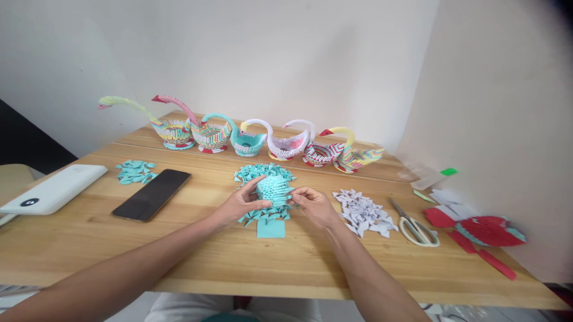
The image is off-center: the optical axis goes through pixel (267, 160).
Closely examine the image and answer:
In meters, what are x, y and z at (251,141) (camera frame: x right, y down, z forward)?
(-0.063, -0.096, 0.540)

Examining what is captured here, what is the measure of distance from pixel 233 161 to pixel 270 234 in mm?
300

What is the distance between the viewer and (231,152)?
527mm

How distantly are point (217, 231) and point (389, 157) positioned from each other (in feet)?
2.952

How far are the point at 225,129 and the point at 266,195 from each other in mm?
311

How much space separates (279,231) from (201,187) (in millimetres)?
244

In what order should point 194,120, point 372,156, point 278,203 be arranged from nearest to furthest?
point 278,203
point 194,120
point 372,156

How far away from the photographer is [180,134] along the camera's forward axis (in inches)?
17.52

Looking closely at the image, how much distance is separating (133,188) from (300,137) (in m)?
0.523

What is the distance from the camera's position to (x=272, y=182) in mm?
278

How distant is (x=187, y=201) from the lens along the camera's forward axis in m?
0.340

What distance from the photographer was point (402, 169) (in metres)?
0.620

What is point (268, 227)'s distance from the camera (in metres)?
0.320

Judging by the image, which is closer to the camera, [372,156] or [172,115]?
[372,156]

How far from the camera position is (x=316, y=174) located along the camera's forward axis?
1.763ft

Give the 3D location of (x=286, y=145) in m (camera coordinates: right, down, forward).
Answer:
(0.074, -0.080, 0.559)

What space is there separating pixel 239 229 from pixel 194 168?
0.867 feet

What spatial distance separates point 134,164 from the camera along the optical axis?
0.399 meters

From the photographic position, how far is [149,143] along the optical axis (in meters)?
0.488

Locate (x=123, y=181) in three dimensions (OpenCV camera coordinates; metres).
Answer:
(-0.360, 0.071, 0.351)

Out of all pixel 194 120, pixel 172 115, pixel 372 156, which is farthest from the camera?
pixel 172 115

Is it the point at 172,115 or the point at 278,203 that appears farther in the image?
the point at 172,115
